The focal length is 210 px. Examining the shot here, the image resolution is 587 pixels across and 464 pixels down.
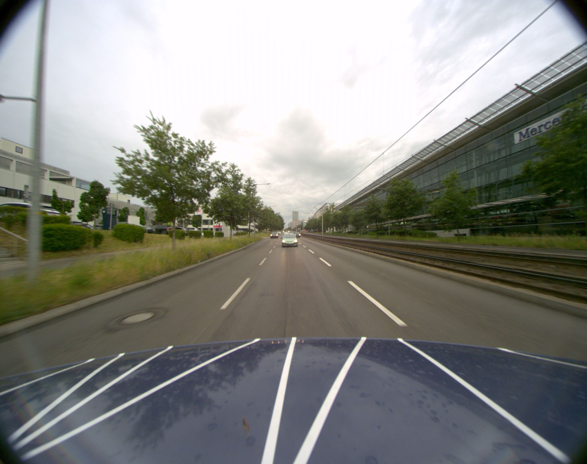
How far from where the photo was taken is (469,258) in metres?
10.4

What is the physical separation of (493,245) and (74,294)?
31388 millimetres

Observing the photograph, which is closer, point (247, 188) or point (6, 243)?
point (6, 243)

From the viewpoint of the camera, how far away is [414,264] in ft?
32.6

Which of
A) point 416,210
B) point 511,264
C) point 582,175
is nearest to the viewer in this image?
point 511,264

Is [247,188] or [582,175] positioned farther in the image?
[247,188]

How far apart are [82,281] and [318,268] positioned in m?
7.72

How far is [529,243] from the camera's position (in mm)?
18990

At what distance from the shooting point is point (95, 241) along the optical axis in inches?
516

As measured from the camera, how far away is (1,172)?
32.4m

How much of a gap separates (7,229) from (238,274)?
12562mm

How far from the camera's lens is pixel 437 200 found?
27770 mm

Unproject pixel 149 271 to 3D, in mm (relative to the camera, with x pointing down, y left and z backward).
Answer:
(1390, 5372, -7631)

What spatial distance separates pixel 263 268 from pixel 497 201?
41.2 metres

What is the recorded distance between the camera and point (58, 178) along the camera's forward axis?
44.6 meters

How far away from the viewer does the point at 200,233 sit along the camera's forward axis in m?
30.5

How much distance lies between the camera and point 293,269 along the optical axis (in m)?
9.25

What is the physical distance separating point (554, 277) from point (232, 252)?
56.2 feet

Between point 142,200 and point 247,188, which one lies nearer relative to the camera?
point 142,200

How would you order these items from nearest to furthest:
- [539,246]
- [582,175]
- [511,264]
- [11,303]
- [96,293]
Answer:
[11,303]
[96,293]
[511,264]
[582,175]
[539,246]

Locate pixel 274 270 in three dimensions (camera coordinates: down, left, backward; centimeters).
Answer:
(161, 88, -908)

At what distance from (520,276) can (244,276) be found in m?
9.47

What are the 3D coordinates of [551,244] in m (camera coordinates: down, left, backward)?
(0.90, -21.96, -17.66)
